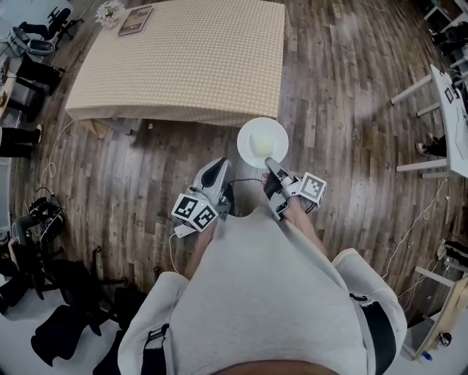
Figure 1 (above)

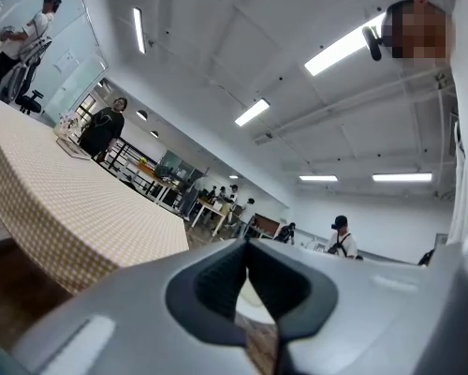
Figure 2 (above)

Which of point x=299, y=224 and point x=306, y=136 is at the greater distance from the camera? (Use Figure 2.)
point x=299, y=224
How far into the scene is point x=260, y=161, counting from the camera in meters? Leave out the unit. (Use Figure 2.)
4.6
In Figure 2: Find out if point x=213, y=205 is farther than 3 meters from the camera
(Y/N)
Y
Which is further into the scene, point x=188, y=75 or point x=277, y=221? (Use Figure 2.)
point x=277, y=221
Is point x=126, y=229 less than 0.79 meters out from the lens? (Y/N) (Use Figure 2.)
Y
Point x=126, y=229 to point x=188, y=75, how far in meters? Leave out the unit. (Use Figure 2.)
4.4
